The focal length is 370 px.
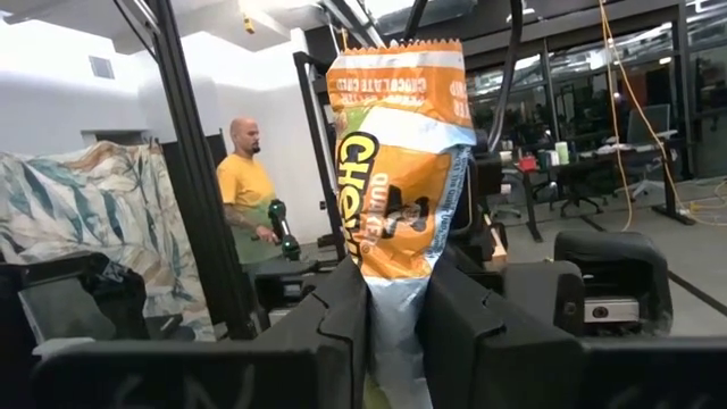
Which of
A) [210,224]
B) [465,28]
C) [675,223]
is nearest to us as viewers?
[210,224]

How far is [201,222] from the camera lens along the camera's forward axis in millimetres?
644

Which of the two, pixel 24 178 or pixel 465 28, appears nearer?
pixel 24 178

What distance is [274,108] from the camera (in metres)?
4.237

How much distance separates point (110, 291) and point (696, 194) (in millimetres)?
5721

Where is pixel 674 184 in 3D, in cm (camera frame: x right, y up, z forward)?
(398.3, 20.2, 463.9)

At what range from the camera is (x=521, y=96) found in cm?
471.9

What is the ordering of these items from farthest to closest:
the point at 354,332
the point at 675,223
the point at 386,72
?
the point at 675,223 → the point at 386,72 → the point at 354,332

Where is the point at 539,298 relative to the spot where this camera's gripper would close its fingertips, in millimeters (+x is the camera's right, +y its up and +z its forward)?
(64, -22, 45)

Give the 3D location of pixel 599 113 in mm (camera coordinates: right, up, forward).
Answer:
(2946, 1080, 4520)

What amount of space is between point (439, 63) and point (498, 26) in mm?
5646

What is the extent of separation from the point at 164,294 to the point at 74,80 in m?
2.050

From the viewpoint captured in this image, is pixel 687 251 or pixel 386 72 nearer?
pixel 386 72

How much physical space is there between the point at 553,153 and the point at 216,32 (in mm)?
3839

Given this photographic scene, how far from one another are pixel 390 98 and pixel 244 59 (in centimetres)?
454.2

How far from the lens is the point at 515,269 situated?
0.522ft

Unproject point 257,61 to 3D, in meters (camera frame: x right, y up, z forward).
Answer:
(-1.183, 1.592, 4.233)

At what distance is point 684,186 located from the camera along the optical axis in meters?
4.602

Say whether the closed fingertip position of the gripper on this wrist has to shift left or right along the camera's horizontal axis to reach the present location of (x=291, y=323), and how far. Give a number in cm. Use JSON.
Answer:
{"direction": "left", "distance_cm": 2.2}

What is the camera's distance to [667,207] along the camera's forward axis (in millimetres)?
4037

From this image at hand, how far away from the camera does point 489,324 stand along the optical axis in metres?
0.063

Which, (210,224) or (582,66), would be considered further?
(582,66)

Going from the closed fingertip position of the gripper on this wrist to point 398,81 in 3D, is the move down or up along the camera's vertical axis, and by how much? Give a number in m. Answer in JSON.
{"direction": "up", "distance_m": 0.045}

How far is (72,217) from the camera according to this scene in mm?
2375

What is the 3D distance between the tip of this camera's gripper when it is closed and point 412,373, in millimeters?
30

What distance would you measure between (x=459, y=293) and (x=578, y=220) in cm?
495.0

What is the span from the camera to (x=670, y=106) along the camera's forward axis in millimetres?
4432
